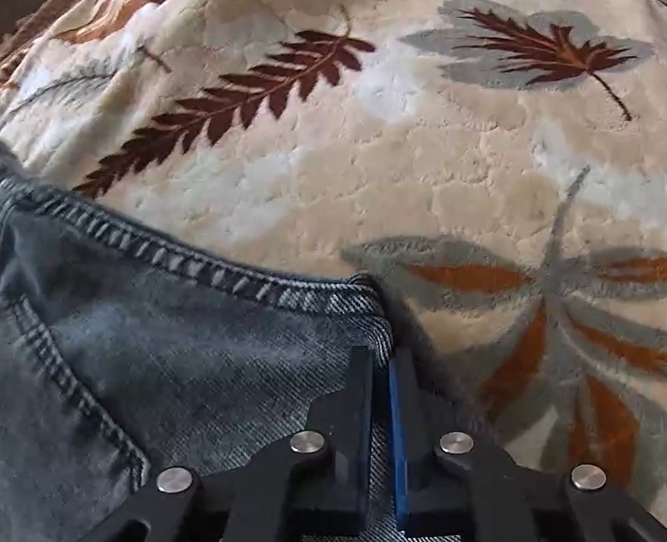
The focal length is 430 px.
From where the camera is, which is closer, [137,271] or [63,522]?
[63,522]

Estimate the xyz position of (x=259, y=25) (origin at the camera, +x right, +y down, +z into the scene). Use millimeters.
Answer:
(-52, -159, 244)

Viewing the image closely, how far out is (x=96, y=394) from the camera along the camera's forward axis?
118 millimetres

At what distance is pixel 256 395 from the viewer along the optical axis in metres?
0.12

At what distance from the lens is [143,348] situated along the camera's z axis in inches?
4.98

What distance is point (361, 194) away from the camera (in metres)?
0.18

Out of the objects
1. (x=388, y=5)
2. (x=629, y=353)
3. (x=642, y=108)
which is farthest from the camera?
(x=388, y=5)

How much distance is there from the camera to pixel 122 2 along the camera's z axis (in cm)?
32.9

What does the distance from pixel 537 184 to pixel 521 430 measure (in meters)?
0.11

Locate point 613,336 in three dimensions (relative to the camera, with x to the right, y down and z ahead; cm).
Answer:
(10.5, 2.7, 13.5)

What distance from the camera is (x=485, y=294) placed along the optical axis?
0.15 metres

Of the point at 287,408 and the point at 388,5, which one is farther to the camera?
the point at 388,5

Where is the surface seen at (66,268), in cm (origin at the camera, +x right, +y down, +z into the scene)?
(-10.3, 0.1, 14.2)

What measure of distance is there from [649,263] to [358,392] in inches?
5.46

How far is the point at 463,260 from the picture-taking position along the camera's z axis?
0.532 ft

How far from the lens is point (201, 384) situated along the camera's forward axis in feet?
0.40

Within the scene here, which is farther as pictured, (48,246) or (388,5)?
(388,5)

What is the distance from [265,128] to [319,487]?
0.19m

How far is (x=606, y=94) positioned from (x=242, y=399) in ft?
0.77

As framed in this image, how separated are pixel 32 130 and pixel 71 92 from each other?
46 mm

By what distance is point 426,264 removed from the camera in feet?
0.54

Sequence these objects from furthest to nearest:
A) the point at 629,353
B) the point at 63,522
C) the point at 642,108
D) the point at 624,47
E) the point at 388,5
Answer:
the point at 388,5
the point at 624,47
the point at 642,108
the point at 629,353
the point at 63,522

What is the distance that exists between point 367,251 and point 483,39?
0.552ft
